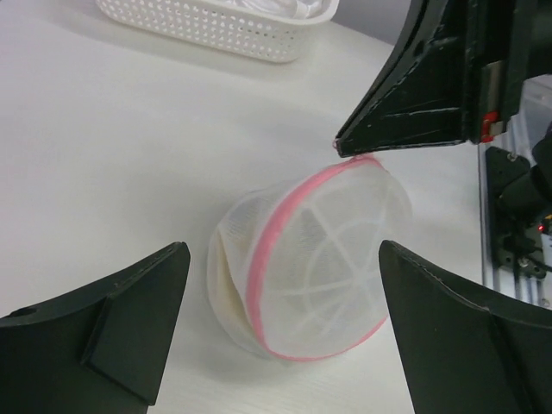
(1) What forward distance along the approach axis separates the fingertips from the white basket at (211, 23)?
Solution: roughly 37.7 cm
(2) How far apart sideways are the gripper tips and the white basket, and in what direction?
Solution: 9.3 cm left
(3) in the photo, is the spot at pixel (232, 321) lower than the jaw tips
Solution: yes
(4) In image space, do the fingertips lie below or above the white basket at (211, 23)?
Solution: below
